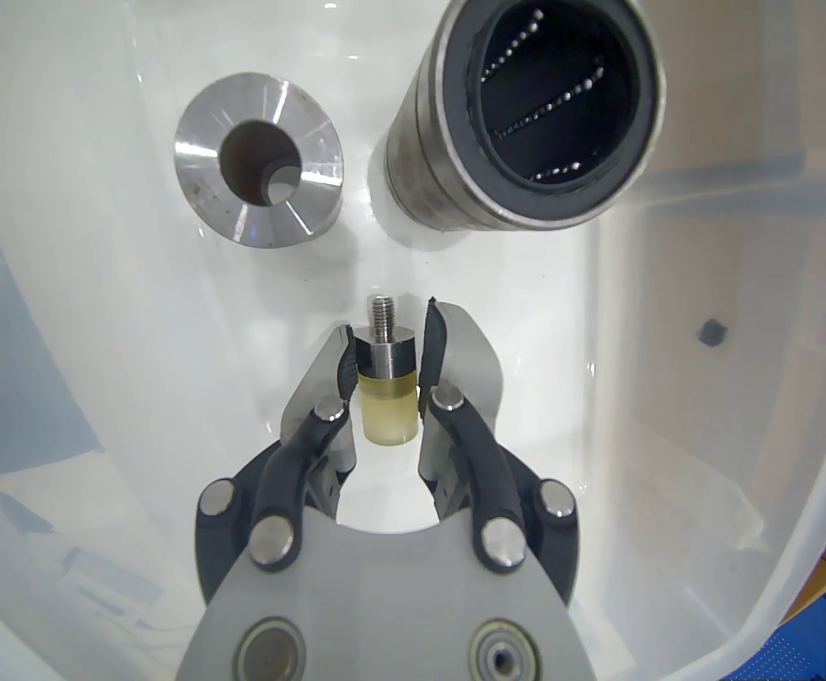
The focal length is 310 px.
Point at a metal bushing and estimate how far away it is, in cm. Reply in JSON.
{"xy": [259, 162], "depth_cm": 8.8}
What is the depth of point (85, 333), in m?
0.118
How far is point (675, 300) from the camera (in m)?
0.114
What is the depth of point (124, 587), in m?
0.169
